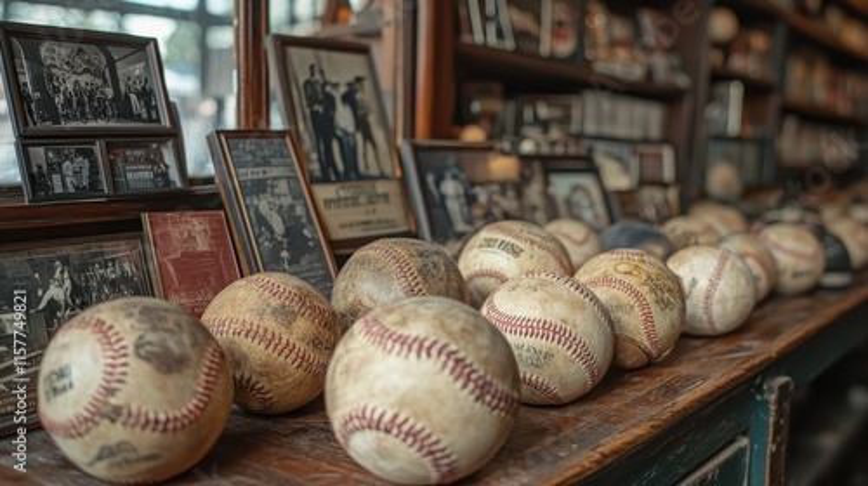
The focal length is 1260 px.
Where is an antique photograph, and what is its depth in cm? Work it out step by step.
Pixel: (271, 207)
Edge pixels: (231, 131), (325, 295)
Size in pixels = sqrt((325 - 231)^2 + (295 - 131)^2) = 189 px
Physical size ≈ 11.8 cm
Distance = focal length * physical size / size in pixels = 1260 * 11.8 / 189 = 78.7 cm
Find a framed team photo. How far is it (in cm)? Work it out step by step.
Pixel: (342, 137)
Edge pixels: (306, 39), (377, 236)
Size in pixels = sqrt((377 - 306)^2 + (236 - 39)^2) = 209 px
Physical size ≈ 14.4 cm
Distance = focal length * physical size / size in pixels = 1260 * 14.4 / 209 = 86.8 cm
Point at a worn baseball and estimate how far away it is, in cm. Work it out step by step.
Pixel: (275, 339)
Edge pixels: (254, 275), (294, 408)
Size in pixels = sqrt((294 - 254)^2 + (408 - 275)^2) = 139 px
Physical size ≈ 7.2 cm
Distance = focal length * physical size / size in pixels = 1260 * 7.2 / 139 = 65.3 cm
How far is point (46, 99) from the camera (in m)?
0.70
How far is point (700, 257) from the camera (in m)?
0.85
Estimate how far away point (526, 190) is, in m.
1.02
